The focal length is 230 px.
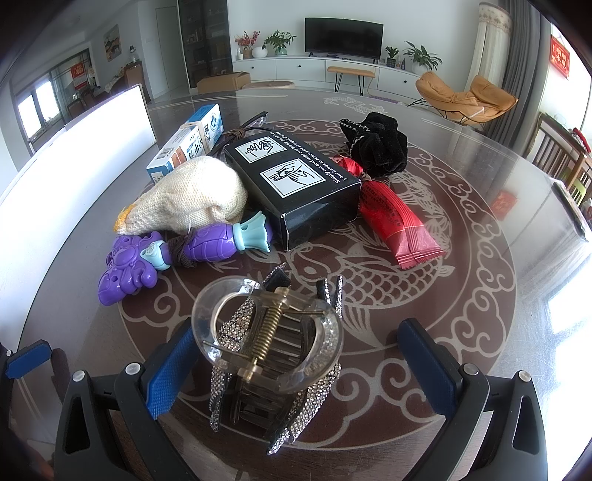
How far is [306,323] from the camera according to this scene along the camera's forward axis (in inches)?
2.93

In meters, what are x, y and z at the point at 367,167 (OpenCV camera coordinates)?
(0.056, -0.072, 0.175)

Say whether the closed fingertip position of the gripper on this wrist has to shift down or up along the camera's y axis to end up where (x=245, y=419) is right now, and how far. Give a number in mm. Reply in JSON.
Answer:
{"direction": "down", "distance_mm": 41}

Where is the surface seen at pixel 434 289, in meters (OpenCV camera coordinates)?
(0.086, 0.023, 0.127)

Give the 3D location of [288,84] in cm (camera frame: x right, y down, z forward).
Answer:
(-13.1, -189.6, 204.2)

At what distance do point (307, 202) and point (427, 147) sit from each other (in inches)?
9.32

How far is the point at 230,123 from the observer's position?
0.282 m

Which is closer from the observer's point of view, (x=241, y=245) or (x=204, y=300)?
(x=204, y=300)

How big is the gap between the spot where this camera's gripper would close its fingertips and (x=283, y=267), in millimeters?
32

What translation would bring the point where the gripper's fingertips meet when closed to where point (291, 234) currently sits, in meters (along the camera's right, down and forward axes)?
(-0.006, -0.048, 0.003)

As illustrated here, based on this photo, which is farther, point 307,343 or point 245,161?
point 245,161

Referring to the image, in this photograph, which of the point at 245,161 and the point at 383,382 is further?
the point at 245,161

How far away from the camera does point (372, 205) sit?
143 mm

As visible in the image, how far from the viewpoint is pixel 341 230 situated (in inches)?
6.12

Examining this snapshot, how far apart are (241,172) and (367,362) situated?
0.462ft

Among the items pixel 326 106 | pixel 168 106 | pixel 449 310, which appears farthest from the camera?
pixel 168 106

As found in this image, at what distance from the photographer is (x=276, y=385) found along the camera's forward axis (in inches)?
2.41

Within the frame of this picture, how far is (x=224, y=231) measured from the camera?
0.413 feet

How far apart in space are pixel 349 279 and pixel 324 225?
0.124 feet

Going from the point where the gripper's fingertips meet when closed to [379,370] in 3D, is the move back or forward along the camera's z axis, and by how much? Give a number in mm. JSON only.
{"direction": "back", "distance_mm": 28}

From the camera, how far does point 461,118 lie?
114.6 cm

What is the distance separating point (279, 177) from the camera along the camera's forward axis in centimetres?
13.6

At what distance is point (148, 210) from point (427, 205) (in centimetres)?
21.8

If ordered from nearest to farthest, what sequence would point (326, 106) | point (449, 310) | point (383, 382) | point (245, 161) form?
point (383, 382) < point (449, 310) < point (245, 161) < point (326, 106)

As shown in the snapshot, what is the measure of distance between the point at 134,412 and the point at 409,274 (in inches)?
6.10

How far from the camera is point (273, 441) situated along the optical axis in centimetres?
7.0

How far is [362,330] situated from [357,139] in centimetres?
15.5
